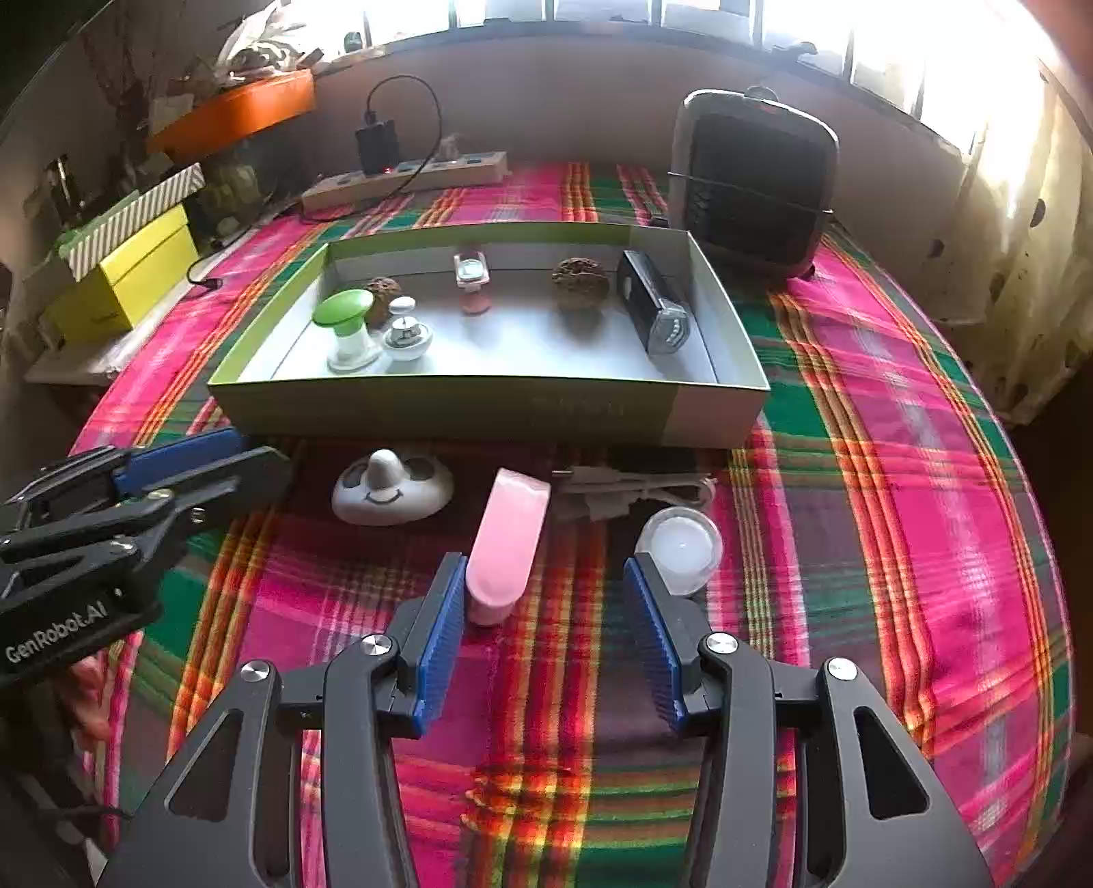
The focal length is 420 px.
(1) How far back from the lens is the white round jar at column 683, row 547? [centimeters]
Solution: 12 centimeters.
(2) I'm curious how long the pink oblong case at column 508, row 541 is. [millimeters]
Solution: 50 millimeters.
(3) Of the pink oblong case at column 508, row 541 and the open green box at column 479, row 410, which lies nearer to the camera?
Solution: The pink oblong case.
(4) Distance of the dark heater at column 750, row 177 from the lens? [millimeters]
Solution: 207 millimeters.
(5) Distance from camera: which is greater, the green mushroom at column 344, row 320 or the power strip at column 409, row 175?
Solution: The power strip.
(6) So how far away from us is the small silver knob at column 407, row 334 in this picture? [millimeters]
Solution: 188 millimeters.
